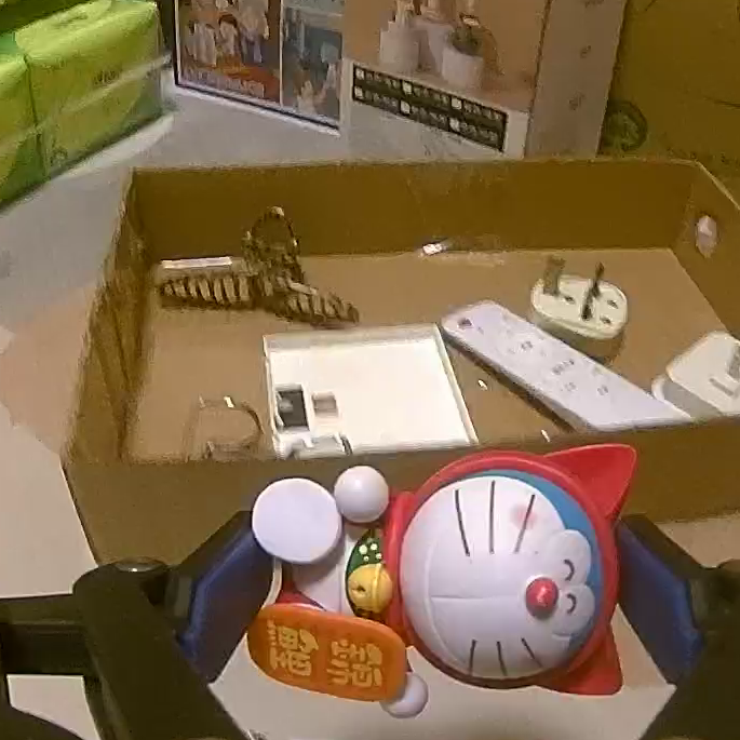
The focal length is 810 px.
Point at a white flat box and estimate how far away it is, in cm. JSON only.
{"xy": [370, 389], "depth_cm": 38.1}
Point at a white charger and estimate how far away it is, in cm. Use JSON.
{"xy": [731, 378], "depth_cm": 36.6}
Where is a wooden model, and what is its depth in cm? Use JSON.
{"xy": [261, 281], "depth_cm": 42.5}
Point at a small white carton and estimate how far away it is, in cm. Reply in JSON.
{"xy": [488, 27], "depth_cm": 41.7}
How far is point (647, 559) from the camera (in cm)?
12.7
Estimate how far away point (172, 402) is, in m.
0.362
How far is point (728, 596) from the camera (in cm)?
10.0
